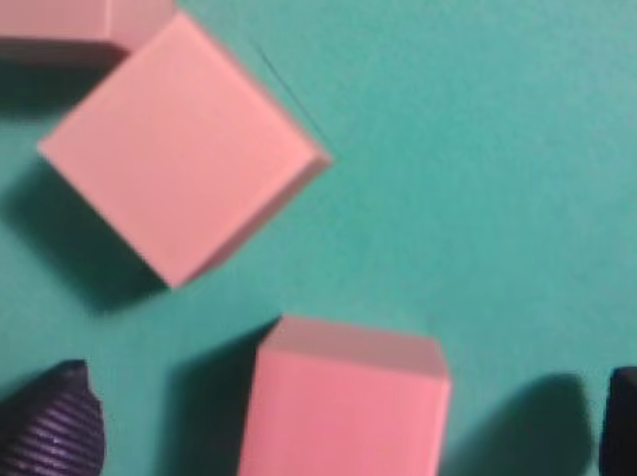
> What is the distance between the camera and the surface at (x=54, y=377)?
Estimated at 4 inches.
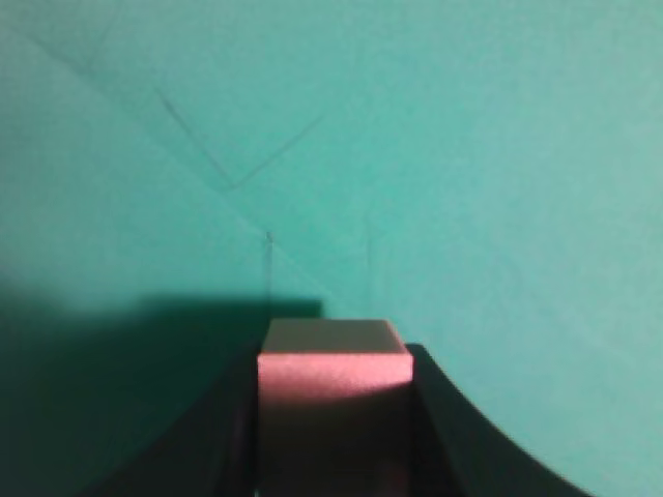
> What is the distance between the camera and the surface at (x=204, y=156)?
Estimated at 6 inches.
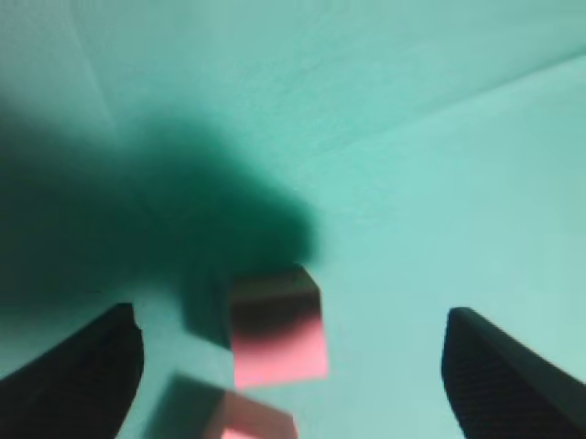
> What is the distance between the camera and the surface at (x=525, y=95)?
Estimated at 8 inches.
